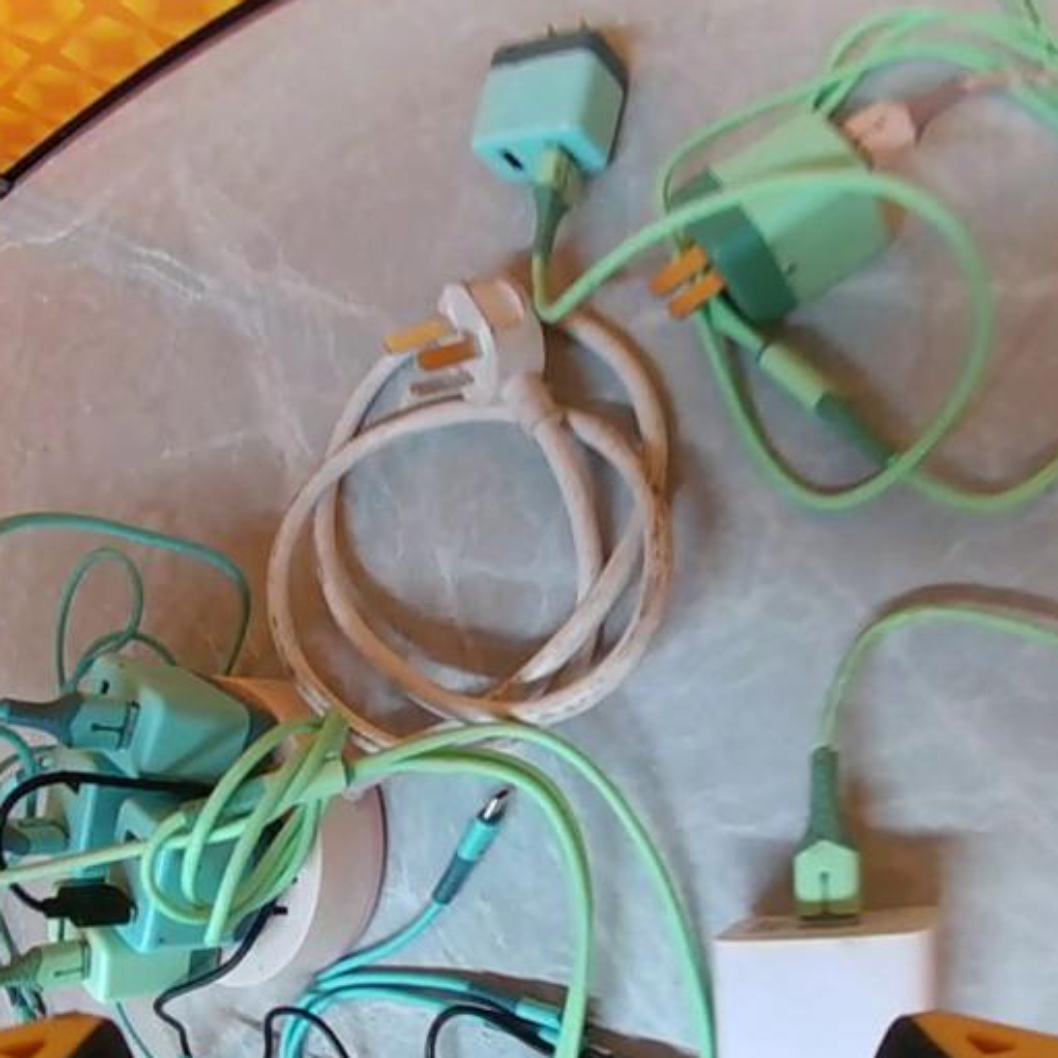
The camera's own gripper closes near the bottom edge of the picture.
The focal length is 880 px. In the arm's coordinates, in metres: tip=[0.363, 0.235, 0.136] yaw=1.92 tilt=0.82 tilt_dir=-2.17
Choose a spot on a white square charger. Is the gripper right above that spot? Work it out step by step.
White square charger: pixel (825, 994)
Spot straight below the gripper: (793, 889)
Gap right in the image ≈ 0.014 m
Gap up in the image ≈ -0.019 m
Image right, in the arm's axes = (cos(yaw), sin(yaw)) = (cos(1.92), sin(1.92)) = (-0.342, 0.940)
Image up, in the arm's axes = (-sin(yaw), cos(yaw)) = (-0.940, -0.342)
Move = gap right × image right + gap up × image up = 0.014 × (-0.342, 0.940) + (-0.019) × (-0.940, -0.342) = (0.013, 0.020) m
Goal = tip + move = (0.363, 0.235) + (0.013, 0.020) = (0.376, 0.255) m
Distance to move = √(0.013² + 0.020²) = 0.024 m
Lined up (within 0.02 m)? 0.024 ≥ 0.02, so no
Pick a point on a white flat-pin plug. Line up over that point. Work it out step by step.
White flat-pin plug: pixel (477, 353)
Spot straight below the gripper: (793, 889)
Gap right in the image ≈ -0.078 m
Gap up in the image ≈ 0.145 m
Image right, in the arm's axes = (cos(yaw), sin(yaw)) = (cos(1.92), sin(1.92)) = (-0.342, 0.940)
Image up, in the arm's axes = (-sin(yaw), cos(yaw)) = (-0.940, -0.342)
Move = gap right × image right + gap up × image up = -0.078 × (-0.342, 0.940) + 0.145 × (-0.940, -0.342) = (-0.110, -0.123) m
Goal = tip + move = (0.363, 0.235) + (-0.110, -0.123) = (0.253, 0.112) m
Distance to move = √((-0.110)² + (-0.123)²) = 0.165 m
Lined up to begin with (within 0.02 m)? 0.165 ≥ 0.02, so no
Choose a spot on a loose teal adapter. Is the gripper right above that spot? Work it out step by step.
Loose teal adapter: pixel (549, 112)
Spot straight below the gripper: (793, 889)
Gap right in the image ≈ -0.045 m
Gap up in the image ≈ 0.215 m
Image right, in the arm's axes = (cos(yaw), sin(yaw)) = (cos(1.92), sin(1.92)) = (-0.342, 0.940)
Image up, in the arm's axes = (-sin(yaw), cos(yaw)) = (-0.940, -0.342)
Move = gap right × image right + gap up × image up = -0.045 × (-0.342, 0.940) + 0.215 × (-0.940, -0.342) = (-0.187, -0.116) m
Goal = tip + move = (0.363, 0.235) + (-0.187, -0.116) = (0.176, 0.119) m
Distance to move = √((-0.187)² + (-0.116)²) = 0.220 m
Lined up (within 0.02 m)? 0.220 ≥ 0.02, so no
